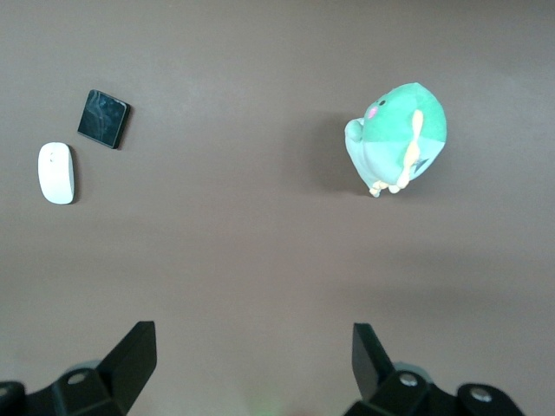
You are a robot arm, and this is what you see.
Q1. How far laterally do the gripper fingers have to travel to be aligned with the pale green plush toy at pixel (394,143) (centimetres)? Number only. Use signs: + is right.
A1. +15.2

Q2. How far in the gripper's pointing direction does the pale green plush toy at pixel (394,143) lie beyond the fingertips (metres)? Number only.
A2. 0.256

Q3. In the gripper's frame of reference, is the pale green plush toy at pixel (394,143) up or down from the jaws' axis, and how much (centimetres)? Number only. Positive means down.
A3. -11.1

